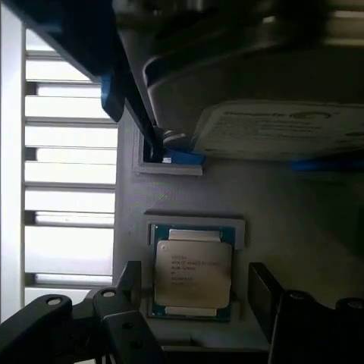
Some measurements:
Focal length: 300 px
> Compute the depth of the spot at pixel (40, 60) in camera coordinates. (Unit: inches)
About 7 in
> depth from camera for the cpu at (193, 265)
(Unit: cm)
About 16 cm
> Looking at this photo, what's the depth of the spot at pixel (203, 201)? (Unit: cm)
About 18 cm
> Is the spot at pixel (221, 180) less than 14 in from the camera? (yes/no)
Yes
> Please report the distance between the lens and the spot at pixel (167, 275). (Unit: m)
About 0.16 m
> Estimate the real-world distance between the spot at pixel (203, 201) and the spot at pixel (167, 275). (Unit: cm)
About 5 cm
